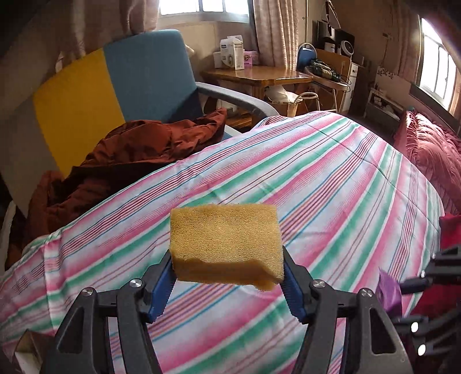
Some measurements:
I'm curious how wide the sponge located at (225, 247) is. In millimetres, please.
About 69 millimetres.

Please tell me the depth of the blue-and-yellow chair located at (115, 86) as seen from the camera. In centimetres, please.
About 51.7 centimetres.

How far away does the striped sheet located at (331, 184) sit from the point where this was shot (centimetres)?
About 27.0 centimetres.

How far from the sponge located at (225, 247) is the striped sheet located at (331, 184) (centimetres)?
About 25.5 centimetres.

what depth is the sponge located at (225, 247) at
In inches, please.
About 4.1 inches.

